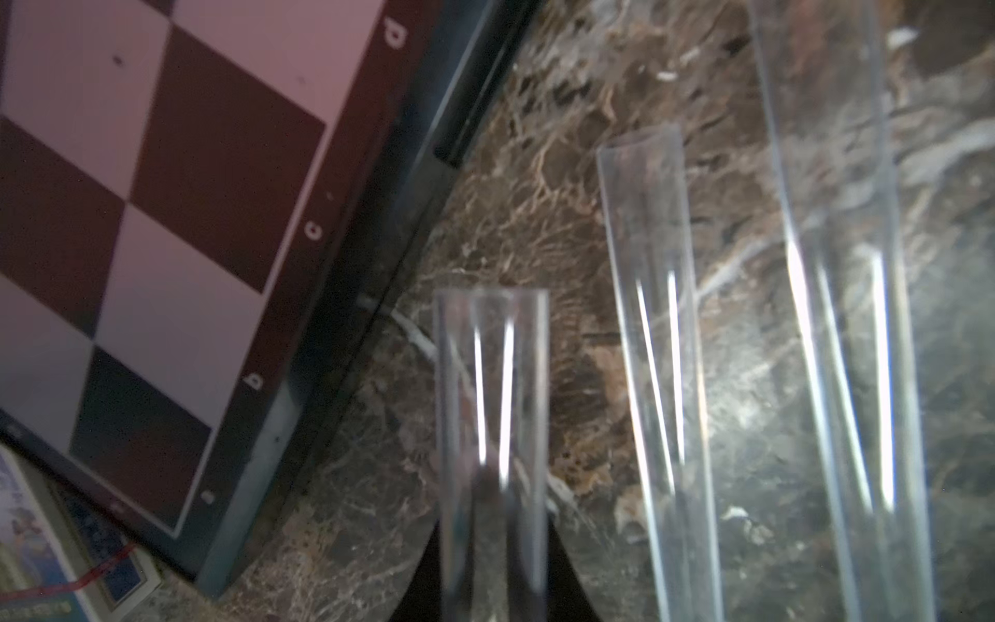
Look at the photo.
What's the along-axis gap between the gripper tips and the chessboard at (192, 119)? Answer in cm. Approximately 0.5 cm
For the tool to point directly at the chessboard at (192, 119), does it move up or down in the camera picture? Up
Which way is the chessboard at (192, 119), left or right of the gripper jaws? Left
